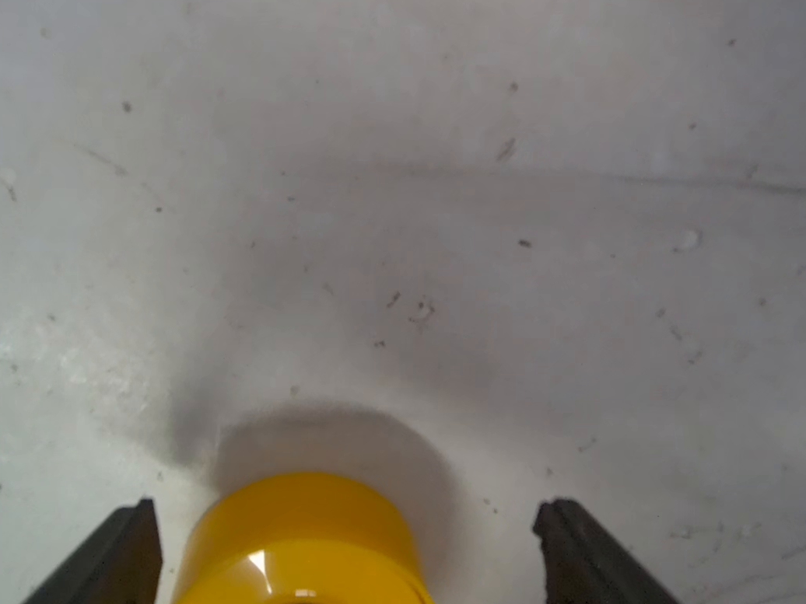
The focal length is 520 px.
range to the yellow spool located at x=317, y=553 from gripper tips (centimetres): 0.7
